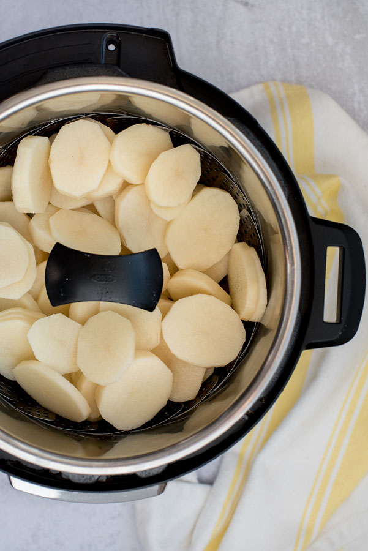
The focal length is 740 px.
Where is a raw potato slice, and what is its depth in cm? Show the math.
Location: (136, 392)
Endpoints: (108, 421), (164, 363)
Size in pixels = √((164 - 108)² + (421 - 363)²) = 81 px
Real size ≈ 5.6 cm
Depth = focal length · real size / size in pixels = 740 · 5.6 / 81 = 51.2 cm
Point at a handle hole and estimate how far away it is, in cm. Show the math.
Location: (333, 284)
Endpoints: (331, 322), (334, 247)
Size in pixels = √((334 - 331)² + (322 - 247)²) = 75 px
Real size ≈ 6.4 cm
Depth = focal length · real size / size in pixels = 740 · 6.4 / 75 = 63.1 cm
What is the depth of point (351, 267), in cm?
50.2
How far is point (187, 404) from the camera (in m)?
0.545
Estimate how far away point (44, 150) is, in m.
0.519
